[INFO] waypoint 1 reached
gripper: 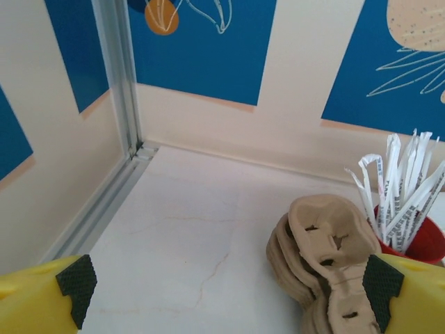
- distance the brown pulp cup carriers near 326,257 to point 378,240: 6.5 cm
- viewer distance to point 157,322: 35.1 cm
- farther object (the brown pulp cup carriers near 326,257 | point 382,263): the brown pulp cup carriers near 326,257
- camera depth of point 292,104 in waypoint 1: 51.6 cm
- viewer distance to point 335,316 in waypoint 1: 27.1 cm
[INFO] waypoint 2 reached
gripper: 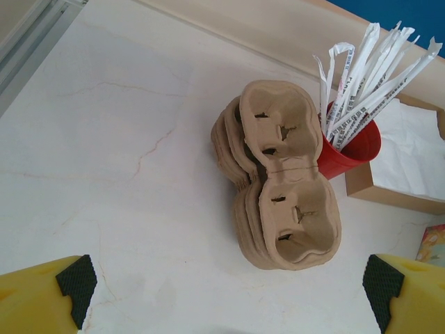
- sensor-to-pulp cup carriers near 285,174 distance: 30.3 cm
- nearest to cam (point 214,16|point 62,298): point 62,298
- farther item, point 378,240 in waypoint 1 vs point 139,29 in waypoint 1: point 139,29 in waypoint 1
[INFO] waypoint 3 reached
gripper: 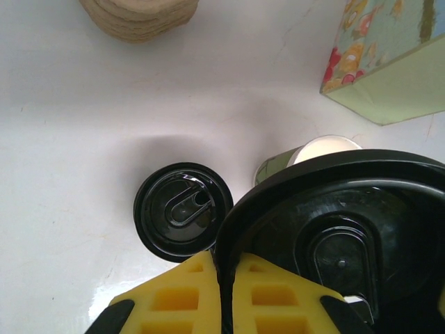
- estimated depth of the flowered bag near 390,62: 26.1 cm
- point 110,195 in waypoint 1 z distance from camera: 51.8 cm
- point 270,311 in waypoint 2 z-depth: 35.2 cm
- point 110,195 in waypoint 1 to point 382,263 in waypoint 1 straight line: 50.9 cm
